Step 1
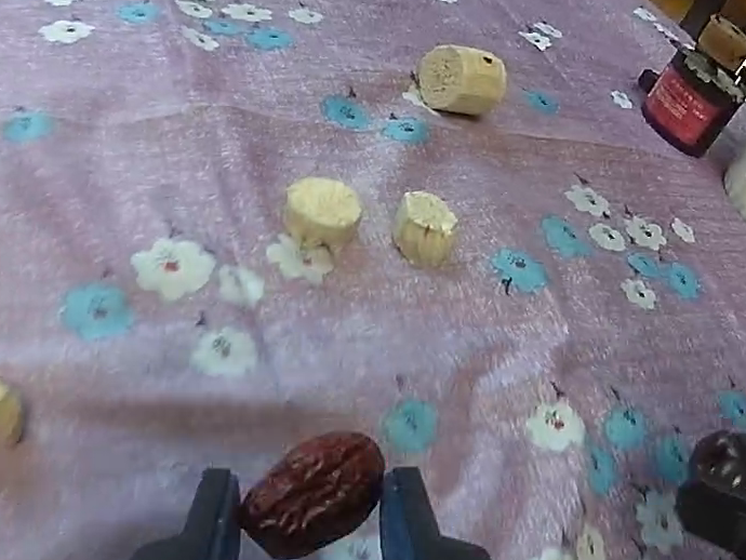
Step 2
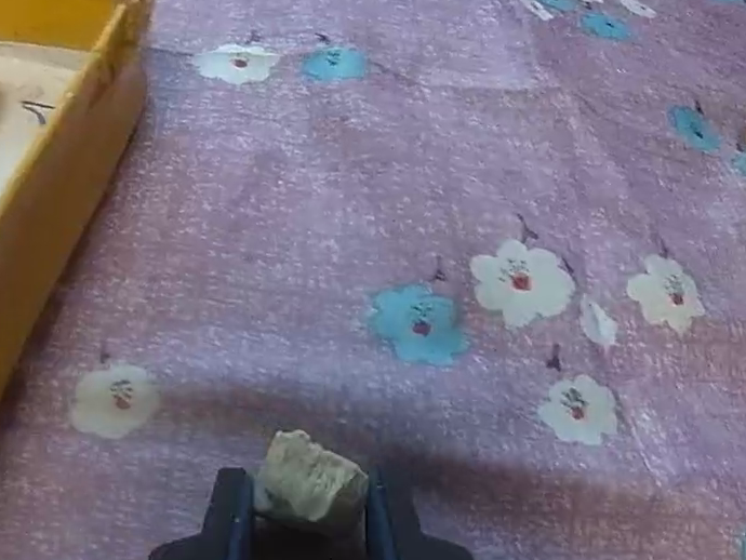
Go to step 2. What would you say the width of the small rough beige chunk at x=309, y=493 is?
1.9 cm
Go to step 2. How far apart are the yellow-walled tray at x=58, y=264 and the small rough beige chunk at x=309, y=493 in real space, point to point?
7.5 cm
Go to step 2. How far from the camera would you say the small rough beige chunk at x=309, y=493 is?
11.1 cm
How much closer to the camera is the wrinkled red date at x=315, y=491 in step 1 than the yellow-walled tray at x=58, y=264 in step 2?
2.3 cm
